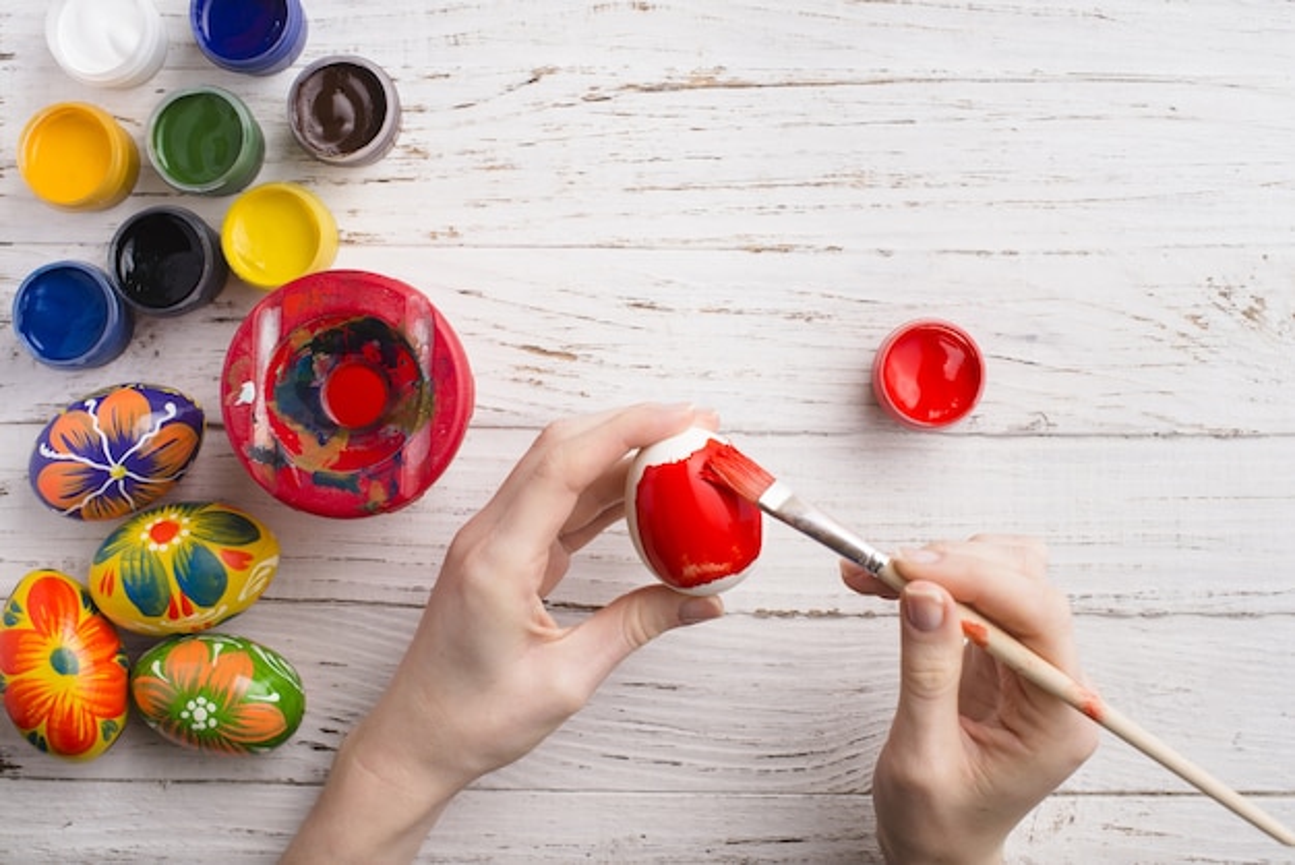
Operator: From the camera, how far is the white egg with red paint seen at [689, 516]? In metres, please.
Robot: 0.494 m
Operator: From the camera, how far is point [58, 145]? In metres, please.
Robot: 0.587 m
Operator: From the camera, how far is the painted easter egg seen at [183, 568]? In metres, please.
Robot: 0.553 m
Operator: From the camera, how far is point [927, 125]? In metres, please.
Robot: 0.591 m
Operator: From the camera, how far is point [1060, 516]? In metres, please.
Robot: 0.587 m
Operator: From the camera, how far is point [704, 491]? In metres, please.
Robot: 0.493 m
